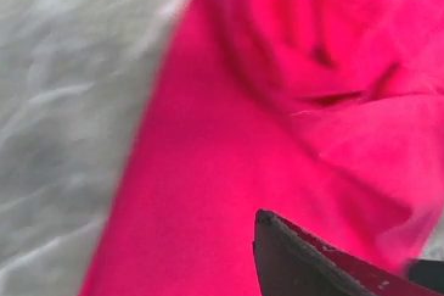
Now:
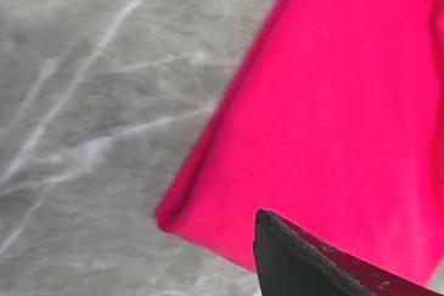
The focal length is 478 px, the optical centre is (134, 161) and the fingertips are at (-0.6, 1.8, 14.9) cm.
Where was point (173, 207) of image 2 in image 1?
out of view
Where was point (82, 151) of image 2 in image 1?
out of view
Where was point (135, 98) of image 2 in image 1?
[19, 230]
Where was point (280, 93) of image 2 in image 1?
[166, 193]
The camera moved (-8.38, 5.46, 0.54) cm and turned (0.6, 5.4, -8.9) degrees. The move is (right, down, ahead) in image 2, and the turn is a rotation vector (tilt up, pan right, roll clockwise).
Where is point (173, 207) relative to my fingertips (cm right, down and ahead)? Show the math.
Same point in image 1: out of view, so can't triangulate
Estimated depth ≈ 24.5 cm
Right of the camera = (x - centre x) × depth / focal length = (173 - 134) × 24.5 / 478 = 2.0 cm
Down from the camera = (y - centre y) × depth / focal length = (207 - 161) × 24.5 / 478 = 2.4 cm
Offset = (right, down, depth) - fingertips = (2.0, 2.4, 24.5) - (-0.6, 1.8, 14.9) = (2.6, 0.6, 9.6) cm
Between the fingers? no
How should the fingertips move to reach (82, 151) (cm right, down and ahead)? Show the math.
Same point in image 1: out of view, so can't triangulate
Estimated depth ≈ 21.9 cm
Right of the camera = (x - centre x) × depth / focal length = (82 - 134) × 21.9 / 478 = -2.4 cm
Down from the camera = (y - centre y) × depth / focal length = (151 - 161) × 21.9 / 478 = -0.5 cm
Offset = (right, down, depth) - fingertips = (-2.4, -0.5, 21.9) - (-0.6, 1.8, 14.9) = (-1.8, -2.3, 7.0) cm
Between the fingers? no
